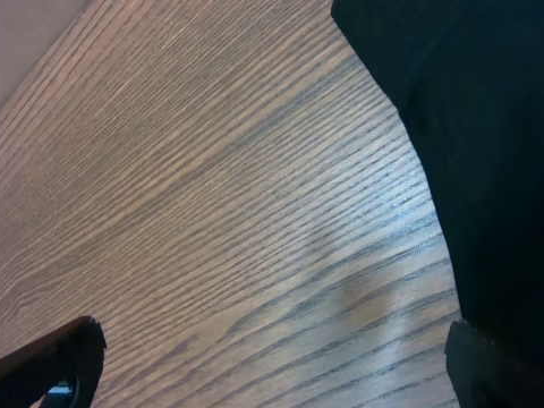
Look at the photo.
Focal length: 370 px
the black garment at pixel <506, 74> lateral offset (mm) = right: 87
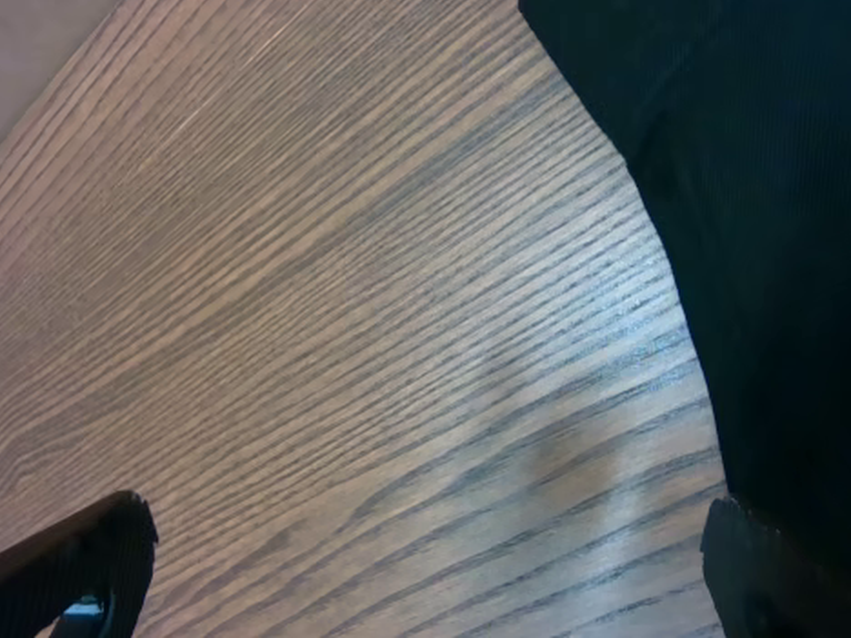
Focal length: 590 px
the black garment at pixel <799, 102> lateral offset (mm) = right: 90
